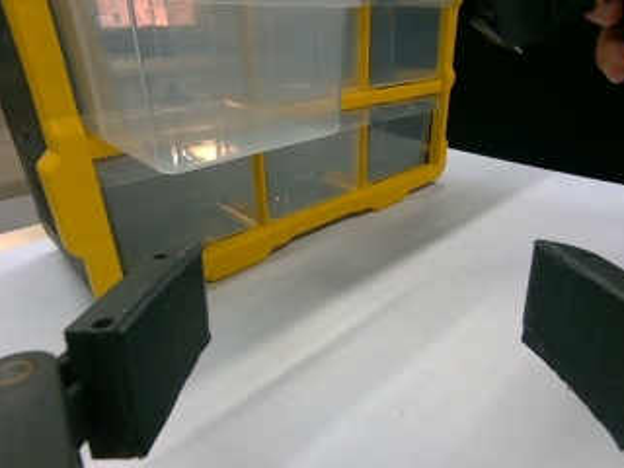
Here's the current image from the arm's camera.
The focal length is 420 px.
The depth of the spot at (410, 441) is 0.197 m.
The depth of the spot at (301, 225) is 0.371 m.
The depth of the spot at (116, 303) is 0.075 m.
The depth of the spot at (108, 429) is 0.071 m.
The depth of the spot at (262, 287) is 0.317 m.
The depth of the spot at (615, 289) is 0.073 m.
